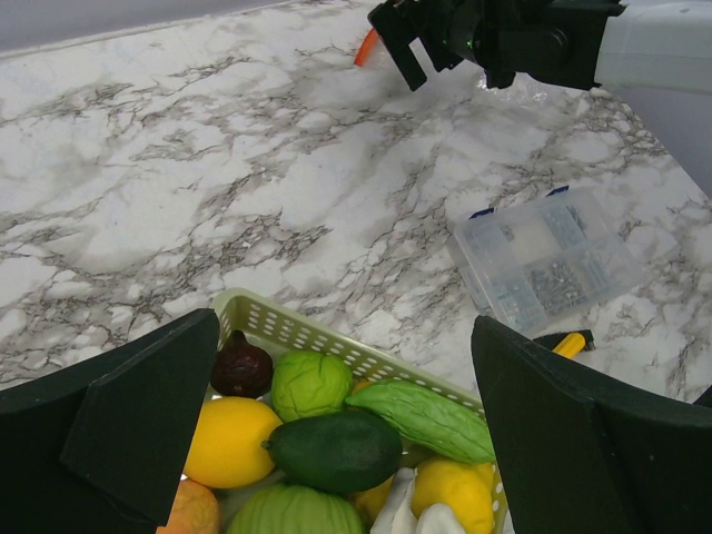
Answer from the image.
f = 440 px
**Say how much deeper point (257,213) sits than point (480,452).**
0.118 m

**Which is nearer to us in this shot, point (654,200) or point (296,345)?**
Point (296,345)

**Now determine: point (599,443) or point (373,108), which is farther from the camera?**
Point (373,108)

